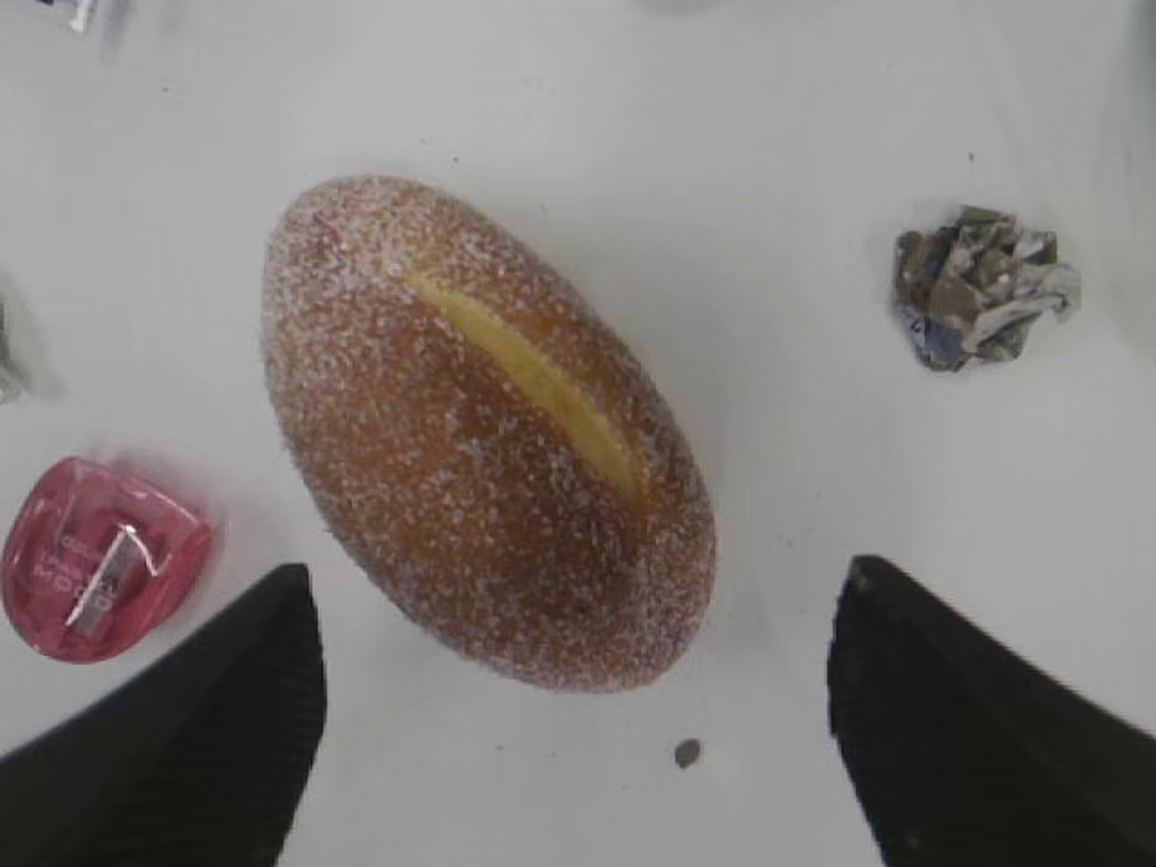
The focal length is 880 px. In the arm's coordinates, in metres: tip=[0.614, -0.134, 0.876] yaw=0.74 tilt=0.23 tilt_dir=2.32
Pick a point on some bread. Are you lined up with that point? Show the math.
Bread: at (484, 430)
Going straight down, the gripper lands at: (570, 526)
Error right in the image ≈ -0.013 m
Error up in the image ≈ 0.016 m
Image right, in the arm's axes = (cos(yaw), sin(yaw)) = (cos(0.74), sin(0.74)) = (0.738, 0.674)
Image up, in the arm's axes = (-sin(yaw), cos(yaw)) = (-0.674, 0.738)
Move = error right × image right + error up × image up = -0.013 × (0.738, 0.674) + 0.016 × (-0.674, 0.738) = (-0.020, 0.003) m
Goal = tip + move = (0.614, -0.134) + (-0.020, 0.003) = (0.594, -0.131) m
Distance to move = √((-0.020)² + 0.003²) = 0.02022 m
Lined up (within 0.02 m)? 0.02022 ≥ 0.02, so no
